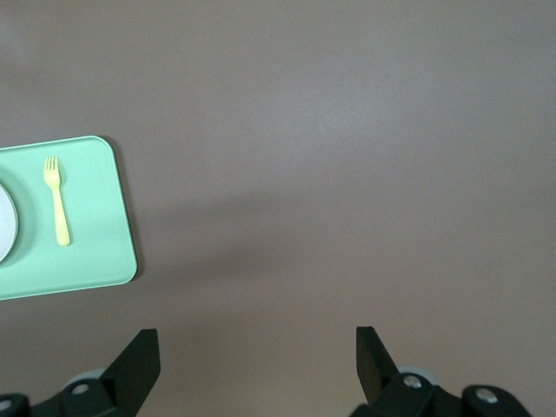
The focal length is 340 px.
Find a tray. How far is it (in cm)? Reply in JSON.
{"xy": [99, 258], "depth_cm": 60.3}
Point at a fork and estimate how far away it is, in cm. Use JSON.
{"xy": [53, 182], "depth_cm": 57.9}
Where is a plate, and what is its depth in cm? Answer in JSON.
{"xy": [9, 216], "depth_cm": 58.9}
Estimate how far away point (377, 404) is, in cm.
9.0
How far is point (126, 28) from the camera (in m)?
0.544
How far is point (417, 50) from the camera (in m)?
0.546
